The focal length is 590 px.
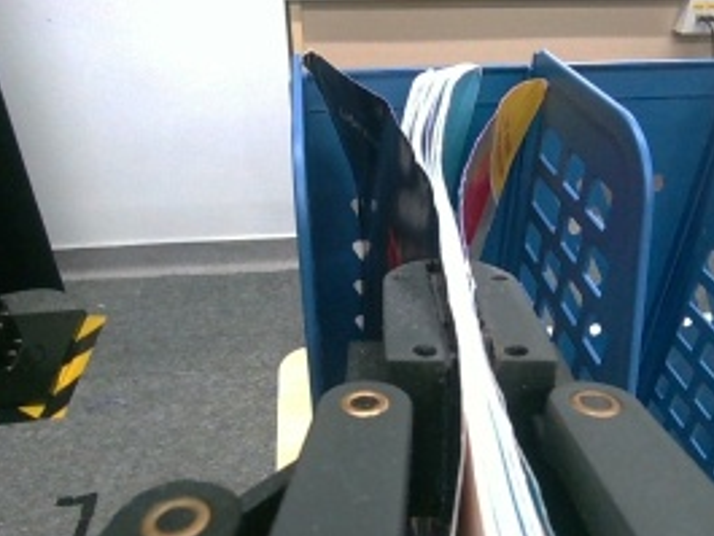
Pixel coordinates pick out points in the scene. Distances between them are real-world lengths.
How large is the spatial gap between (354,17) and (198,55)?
0.371m

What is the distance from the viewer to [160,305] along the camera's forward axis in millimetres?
1544

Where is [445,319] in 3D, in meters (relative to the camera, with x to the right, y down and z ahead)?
(0.014, 0.008, 0.091)

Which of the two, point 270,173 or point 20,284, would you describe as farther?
point 270,173

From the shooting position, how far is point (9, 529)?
104.0 centimetres

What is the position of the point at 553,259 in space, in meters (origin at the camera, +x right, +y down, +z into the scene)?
(0.069, -0.003, 0.201)

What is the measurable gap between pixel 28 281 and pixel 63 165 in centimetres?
33.2

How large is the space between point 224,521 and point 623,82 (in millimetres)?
213

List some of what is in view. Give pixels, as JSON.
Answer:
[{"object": "thin magazine", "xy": [448, 197]}]

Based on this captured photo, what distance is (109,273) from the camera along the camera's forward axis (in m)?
1.668

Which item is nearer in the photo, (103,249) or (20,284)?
(20,284)

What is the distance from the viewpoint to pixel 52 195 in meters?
1.551

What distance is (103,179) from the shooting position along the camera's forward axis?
5.032 feet

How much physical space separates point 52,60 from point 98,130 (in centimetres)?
17.7

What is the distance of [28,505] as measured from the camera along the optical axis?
3.536 ft

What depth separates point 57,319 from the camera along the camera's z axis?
148.2 centimetres

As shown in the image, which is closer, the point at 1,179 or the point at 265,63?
the point at 1,179

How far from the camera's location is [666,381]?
274 mm
